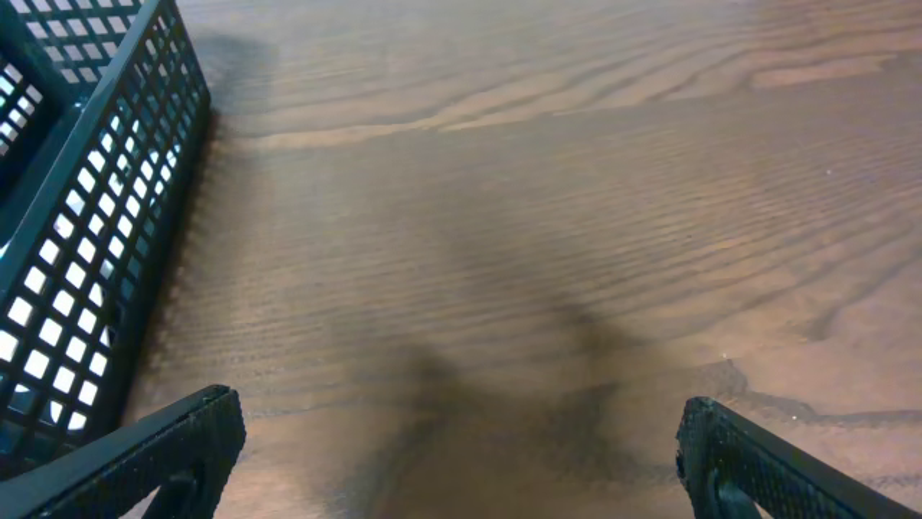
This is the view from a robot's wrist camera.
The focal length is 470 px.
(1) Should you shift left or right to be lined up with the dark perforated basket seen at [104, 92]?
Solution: My answer: left.
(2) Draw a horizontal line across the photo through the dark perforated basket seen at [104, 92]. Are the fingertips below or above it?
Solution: The fingertips appear below the dark perforated basket seen at [104, 92] in the photo.
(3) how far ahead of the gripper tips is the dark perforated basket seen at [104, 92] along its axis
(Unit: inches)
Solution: Looks like 5.7 in.
